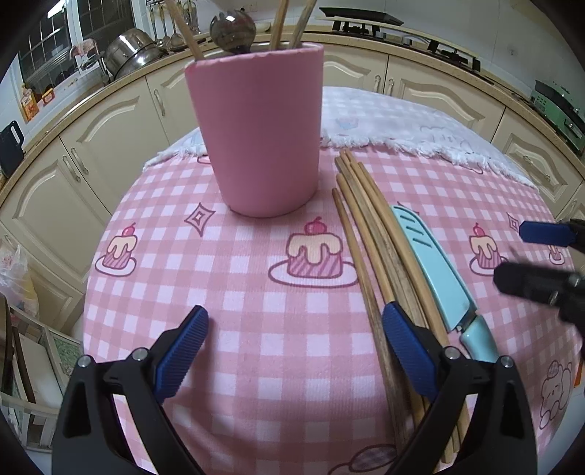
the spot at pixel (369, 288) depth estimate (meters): 0.123
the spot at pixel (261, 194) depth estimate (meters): 0.140
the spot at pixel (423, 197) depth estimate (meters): 0.167
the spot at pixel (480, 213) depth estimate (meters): 0.157
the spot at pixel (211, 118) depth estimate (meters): 0.098
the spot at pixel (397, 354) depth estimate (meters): 0.089
